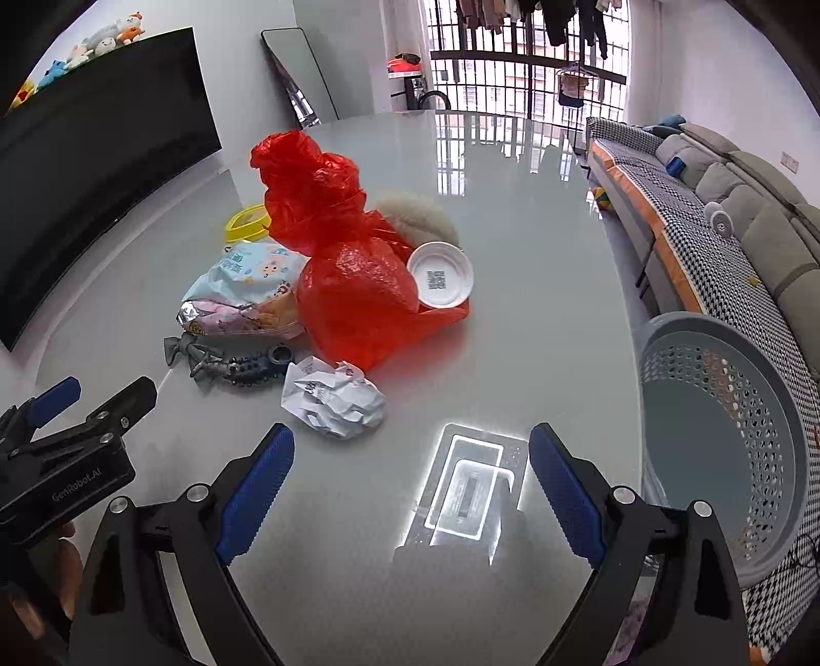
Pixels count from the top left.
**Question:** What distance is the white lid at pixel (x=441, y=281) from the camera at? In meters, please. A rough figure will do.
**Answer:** 0.18 meters.

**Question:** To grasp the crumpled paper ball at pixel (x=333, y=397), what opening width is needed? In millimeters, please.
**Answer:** 37 millimeters.

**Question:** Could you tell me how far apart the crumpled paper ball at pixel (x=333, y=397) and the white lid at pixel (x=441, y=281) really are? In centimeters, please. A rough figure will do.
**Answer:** 9 centimeters.

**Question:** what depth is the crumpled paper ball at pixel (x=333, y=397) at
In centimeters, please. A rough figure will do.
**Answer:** 15 centimeters.

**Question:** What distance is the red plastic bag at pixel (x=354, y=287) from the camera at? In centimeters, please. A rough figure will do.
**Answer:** 15 centimeters.

